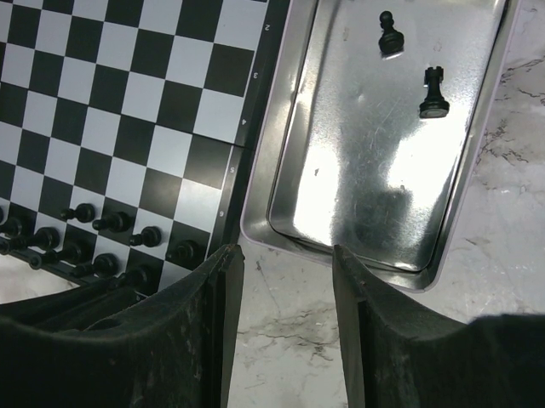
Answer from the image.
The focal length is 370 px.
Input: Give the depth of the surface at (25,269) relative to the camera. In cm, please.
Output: 35.0
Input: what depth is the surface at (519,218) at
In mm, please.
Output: 212
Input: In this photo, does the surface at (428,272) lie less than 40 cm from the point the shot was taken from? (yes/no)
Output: Yes.
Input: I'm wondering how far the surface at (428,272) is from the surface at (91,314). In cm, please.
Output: 21.1
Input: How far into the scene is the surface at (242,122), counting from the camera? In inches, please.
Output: 10.0
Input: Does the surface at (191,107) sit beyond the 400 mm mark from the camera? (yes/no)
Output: No.
